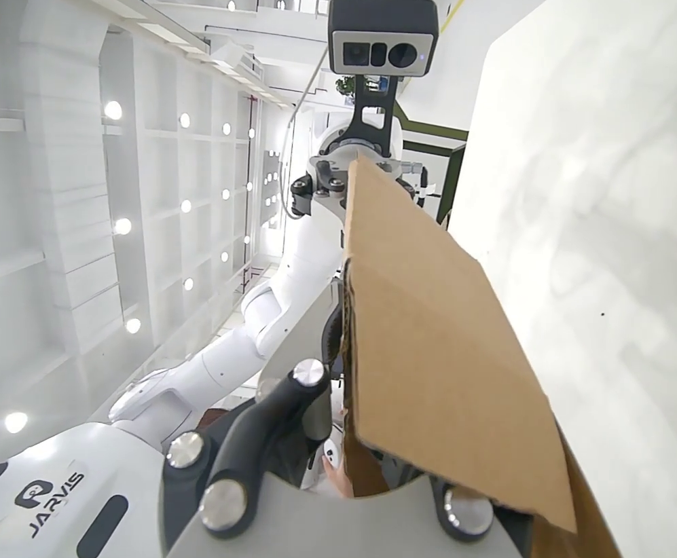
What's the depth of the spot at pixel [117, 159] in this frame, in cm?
That's 439.7 centimetres.
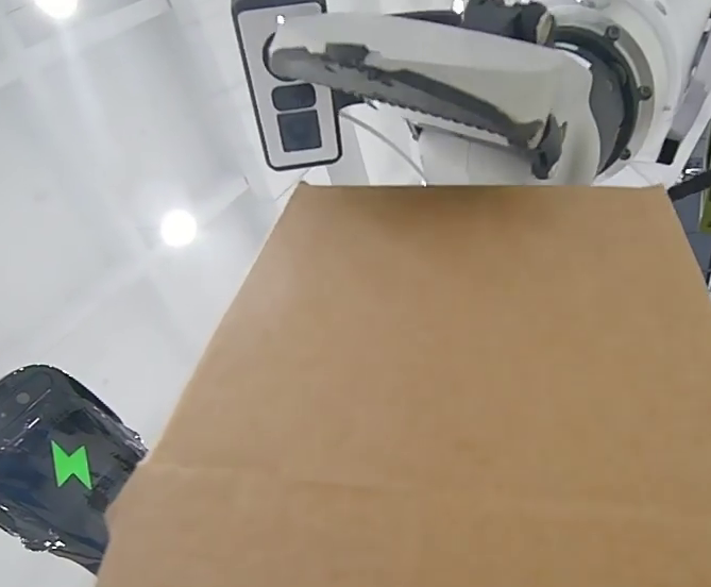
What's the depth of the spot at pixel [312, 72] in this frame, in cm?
That's 10.7 centimetres.
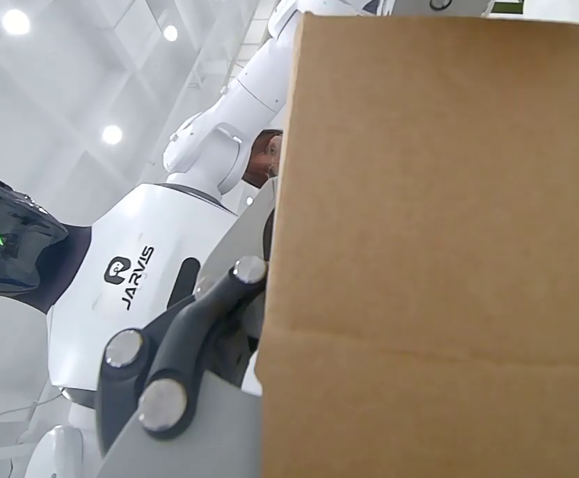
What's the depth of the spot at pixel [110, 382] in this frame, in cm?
That's 7.4 centimetres.
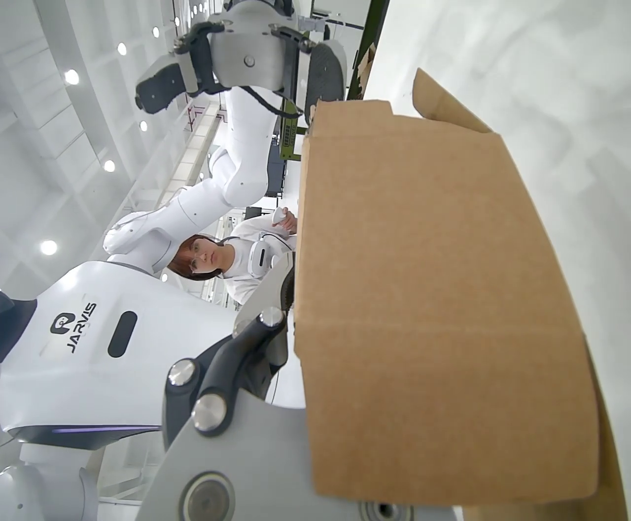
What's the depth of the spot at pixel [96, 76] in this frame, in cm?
That's 349.3 centimetres.
